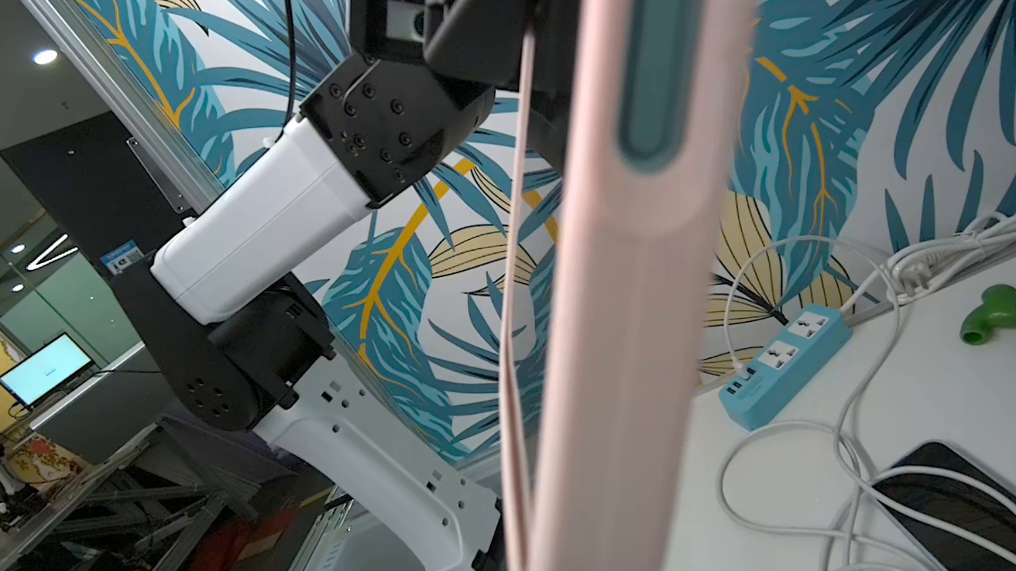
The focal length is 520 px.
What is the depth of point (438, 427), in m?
0.820
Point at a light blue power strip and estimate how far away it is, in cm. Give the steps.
Pixel: (755, 397)
Edges: (731, 418), (838, 311)
Size in pixels = sqrt((838 - 731)**2 + (418 - 311)**2) = 151 px
Actual size ~ 16.5 cm
Depth = focal length * actual size / size in pixels = 520 * 16.5 / 151 = 56.8 cm
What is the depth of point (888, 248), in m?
0.636
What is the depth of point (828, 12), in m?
0.542
